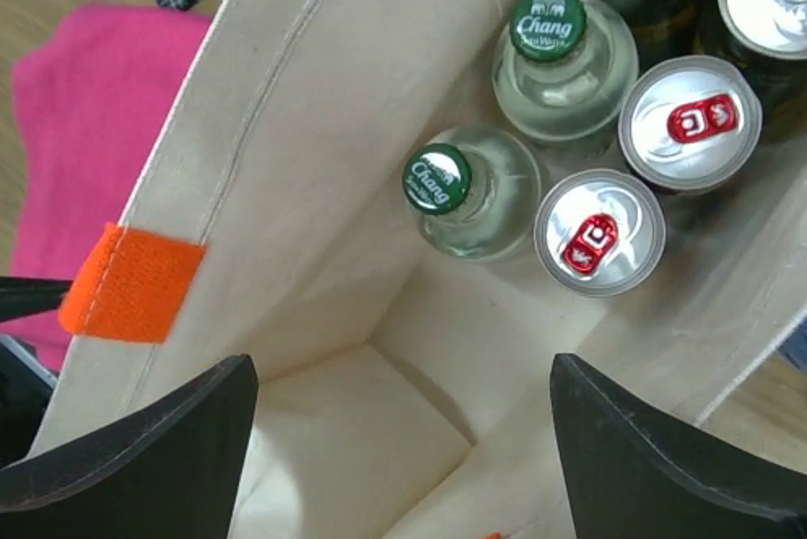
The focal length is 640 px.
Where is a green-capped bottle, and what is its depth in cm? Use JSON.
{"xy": [474, 183], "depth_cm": 24.5}
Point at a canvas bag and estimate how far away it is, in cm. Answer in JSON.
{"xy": [401, 450], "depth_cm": 33.6}
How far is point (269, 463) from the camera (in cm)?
25.5
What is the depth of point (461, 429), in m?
0.411
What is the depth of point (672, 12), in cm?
27.1
